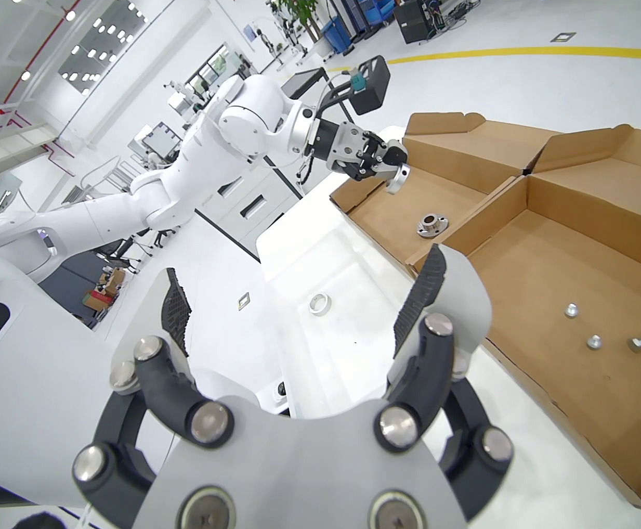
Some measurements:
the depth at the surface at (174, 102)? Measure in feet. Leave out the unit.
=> 14.7
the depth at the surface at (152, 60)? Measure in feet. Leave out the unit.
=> 13.5
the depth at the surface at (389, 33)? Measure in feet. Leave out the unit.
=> 12.1
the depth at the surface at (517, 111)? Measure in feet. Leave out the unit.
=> 4.8
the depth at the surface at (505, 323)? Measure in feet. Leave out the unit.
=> 1.1
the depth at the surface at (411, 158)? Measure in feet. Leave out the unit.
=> 2.0
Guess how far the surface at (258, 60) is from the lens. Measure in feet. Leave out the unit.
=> 15.1
